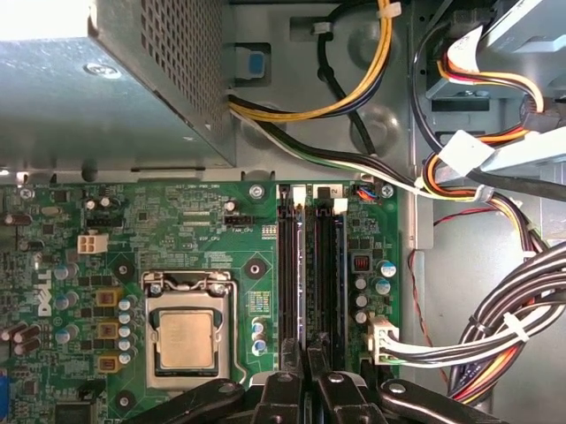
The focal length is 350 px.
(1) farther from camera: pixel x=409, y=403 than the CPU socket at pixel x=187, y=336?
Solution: Nope
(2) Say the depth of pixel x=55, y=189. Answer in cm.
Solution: 20.2 centimeters
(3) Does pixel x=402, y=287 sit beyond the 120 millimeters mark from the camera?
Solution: Yep
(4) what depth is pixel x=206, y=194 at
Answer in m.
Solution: 0.200 meters
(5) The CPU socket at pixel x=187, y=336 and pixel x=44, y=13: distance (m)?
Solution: 0.169 meters
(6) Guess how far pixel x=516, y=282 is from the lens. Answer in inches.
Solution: 5.7 inches
